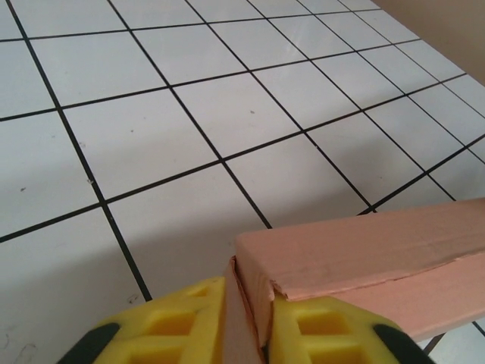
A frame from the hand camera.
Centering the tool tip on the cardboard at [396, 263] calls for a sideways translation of 5.2cm to the right.
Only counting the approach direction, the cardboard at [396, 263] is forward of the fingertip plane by 1.1cm.
